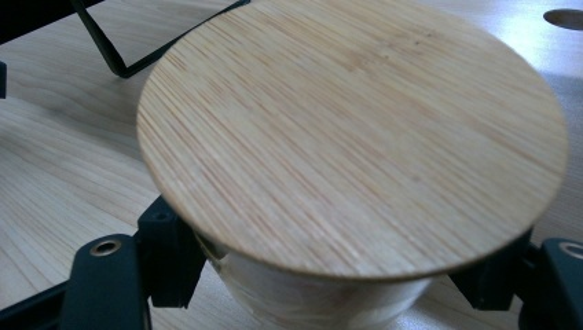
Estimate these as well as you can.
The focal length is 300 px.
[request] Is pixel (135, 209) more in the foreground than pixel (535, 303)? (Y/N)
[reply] N
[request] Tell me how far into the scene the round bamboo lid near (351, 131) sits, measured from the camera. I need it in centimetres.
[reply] 5.9 cm
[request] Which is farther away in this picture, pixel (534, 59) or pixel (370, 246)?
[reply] pixel (534, 59)
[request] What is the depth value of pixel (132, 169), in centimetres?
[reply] 17.8 cm
